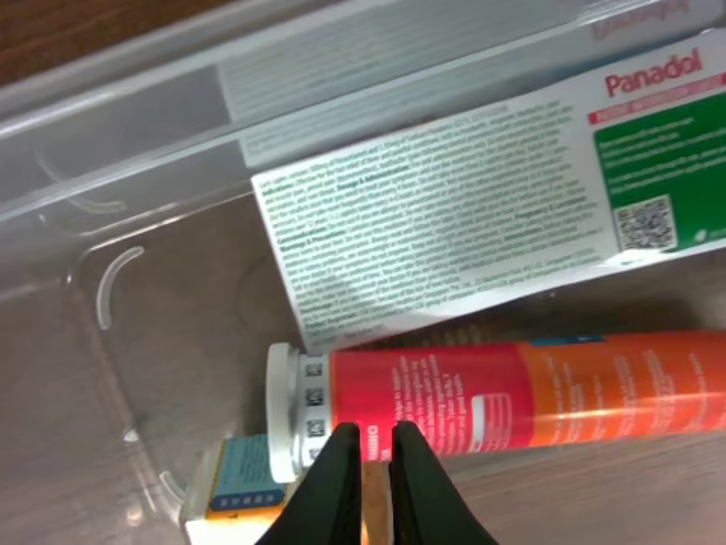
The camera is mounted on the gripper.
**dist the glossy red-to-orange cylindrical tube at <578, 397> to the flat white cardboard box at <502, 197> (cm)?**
My estimate is 5 centimeters.

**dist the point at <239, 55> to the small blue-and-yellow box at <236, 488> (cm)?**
My estimate is 11 centimeters.

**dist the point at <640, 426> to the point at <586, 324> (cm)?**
My estimate is 4 centimeters.

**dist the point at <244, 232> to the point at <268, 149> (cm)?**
My estimate is 4 centimeters.

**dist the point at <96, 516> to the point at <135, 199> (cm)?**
My estimate is 12 centimeters.

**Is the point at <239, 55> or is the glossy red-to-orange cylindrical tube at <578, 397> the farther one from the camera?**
Farther: the glossy red-to-orange cylindrical tube at <578, 397>

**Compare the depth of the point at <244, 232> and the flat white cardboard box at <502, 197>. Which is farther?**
The point at <244, 232> lies farther out.

